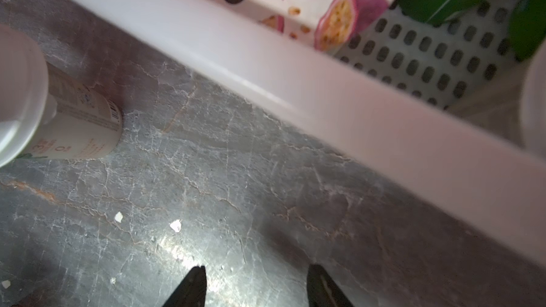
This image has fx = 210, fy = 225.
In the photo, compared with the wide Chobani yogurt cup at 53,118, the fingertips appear lower.
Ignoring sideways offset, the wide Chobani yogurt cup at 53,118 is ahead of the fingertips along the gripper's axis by 0.05 m.
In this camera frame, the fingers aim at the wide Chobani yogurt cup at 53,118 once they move up.
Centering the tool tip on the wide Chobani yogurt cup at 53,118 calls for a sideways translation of 0.11 m to the left.
